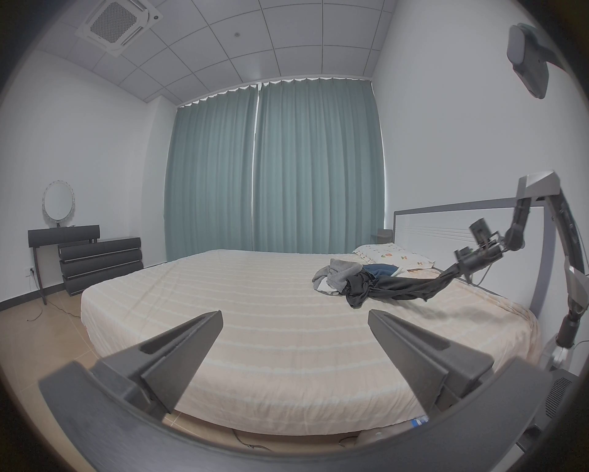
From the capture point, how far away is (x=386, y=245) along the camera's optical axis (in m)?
1.443

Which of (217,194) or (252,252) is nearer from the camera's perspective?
(252,252)

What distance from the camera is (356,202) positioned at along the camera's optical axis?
1876 millimetres

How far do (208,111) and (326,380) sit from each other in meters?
3.239

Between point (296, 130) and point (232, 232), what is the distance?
62.97 inches

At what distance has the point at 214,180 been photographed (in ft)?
6.724

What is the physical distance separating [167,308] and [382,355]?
72.0 cm

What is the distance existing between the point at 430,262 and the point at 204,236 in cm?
258.3

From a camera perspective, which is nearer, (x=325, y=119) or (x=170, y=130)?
(x=325, y=119)

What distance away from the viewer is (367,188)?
1845 millimetres

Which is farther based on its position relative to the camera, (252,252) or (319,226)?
(319,226)

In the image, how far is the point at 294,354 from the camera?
0.341m

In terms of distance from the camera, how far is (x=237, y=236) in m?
2.071

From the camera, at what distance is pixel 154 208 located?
201.3 centimetres

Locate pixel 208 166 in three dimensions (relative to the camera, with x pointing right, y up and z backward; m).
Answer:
(-1.242, 1.006, -2.046)

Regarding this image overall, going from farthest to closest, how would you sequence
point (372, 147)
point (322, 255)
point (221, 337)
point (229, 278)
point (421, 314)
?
point (372, 147)
point (322, 255)
point (229, 278)
point (421, 314)
point (221, 337)

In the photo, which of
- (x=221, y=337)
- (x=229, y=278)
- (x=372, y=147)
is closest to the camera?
(x=221, y=337)

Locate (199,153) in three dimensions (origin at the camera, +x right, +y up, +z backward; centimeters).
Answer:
(-142.9, 125.7, -204.8)

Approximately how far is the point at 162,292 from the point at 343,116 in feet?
8.324

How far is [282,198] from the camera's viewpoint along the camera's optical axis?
1.962 metres

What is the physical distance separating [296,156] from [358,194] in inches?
35.99

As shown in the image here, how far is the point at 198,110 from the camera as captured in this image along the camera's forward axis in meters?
2.002

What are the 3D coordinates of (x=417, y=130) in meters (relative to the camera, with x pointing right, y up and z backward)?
(1.050, 0.889, -0.975)
